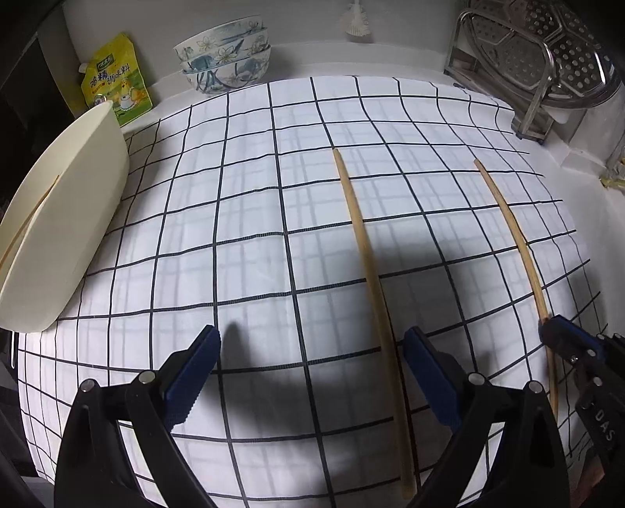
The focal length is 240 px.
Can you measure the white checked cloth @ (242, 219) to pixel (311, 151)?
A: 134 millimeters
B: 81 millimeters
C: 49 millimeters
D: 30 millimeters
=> B
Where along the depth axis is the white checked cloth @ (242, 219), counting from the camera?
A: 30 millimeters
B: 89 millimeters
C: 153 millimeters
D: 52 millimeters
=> C
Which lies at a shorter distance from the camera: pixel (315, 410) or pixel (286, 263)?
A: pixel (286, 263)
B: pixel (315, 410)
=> B
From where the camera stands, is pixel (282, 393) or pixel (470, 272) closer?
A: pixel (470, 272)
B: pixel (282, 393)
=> B
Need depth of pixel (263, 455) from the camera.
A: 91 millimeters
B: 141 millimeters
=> A
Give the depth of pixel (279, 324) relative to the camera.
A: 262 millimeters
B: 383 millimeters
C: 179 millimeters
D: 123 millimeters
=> D
